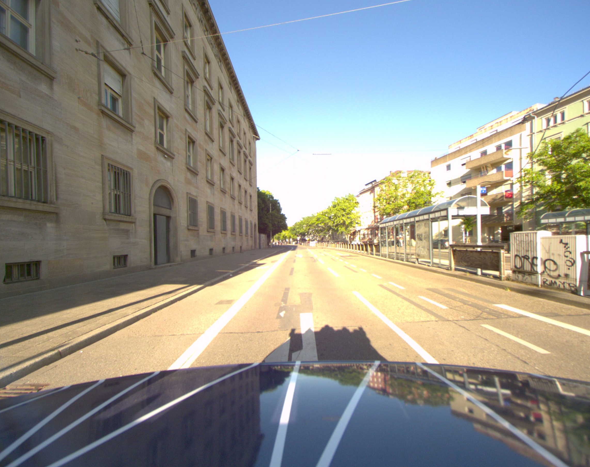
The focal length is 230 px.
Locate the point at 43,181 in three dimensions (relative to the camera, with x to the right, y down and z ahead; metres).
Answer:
(-7.26, -1.49, 6.96)

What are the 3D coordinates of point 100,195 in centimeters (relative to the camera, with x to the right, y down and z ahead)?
(-728, -140, 899)

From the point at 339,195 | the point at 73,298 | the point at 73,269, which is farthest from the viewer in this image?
the point at 339,195

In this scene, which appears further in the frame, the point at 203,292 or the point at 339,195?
the point at 339,195

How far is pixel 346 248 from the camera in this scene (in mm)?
30639

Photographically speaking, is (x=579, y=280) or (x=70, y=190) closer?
(x=579, y=280)

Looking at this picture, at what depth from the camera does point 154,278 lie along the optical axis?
393 inches

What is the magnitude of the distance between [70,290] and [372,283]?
32.9 ft

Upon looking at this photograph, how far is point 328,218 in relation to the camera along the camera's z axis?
7258 cm

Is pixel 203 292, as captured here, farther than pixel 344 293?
Yes

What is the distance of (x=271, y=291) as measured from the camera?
788cm

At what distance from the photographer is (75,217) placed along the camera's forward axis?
794cm

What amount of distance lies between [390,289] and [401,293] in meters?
0.52

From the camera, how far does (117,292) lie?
7449 mm

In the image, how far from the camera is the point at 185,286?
28.2ft

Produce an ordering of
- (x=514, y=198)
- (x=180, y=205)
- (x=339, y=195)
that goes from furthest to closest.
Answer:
(x=339, y=195), (x=514, y=198), (x=180, y=205)

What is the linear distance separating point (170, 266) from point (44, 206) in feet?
22.0

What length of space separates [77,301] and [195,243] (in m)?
10.5

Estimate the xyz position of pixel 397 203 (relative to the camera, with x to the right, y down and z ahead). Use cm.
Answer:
(1751, -495, 3977)

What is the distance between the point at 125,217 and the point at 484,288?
13531mm

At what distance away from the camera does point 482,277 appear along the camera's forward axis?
7.98 metres

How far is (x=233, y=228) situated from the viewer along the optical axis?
85.4 feet

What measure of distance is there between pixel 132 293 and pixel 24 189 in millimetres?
4076
